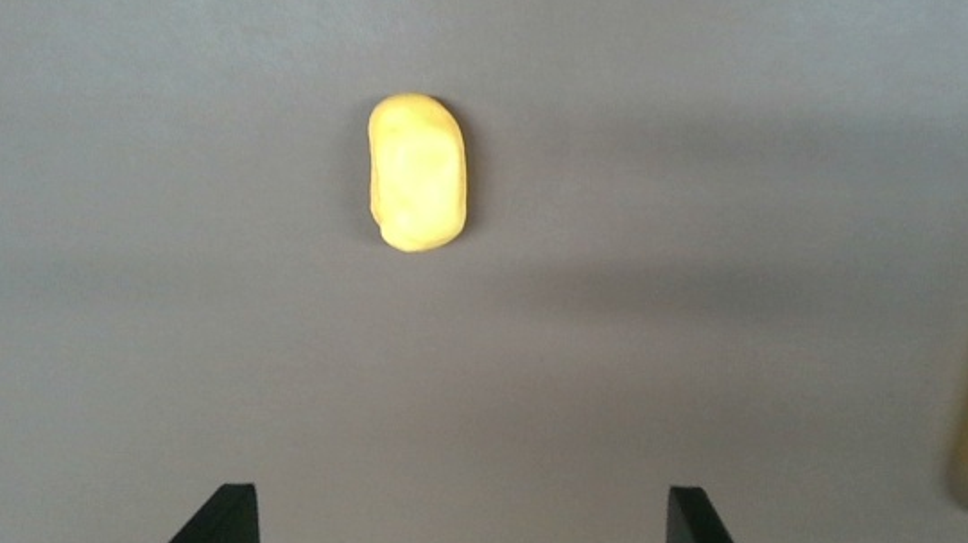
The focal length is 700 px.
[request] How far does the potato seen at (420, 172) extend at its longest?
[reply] ~8.9 cm.
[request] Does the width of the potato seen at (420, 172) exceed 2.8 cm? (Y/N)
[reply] Y.
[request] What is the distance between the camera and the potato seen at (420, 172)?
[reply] ~38.2 cm.
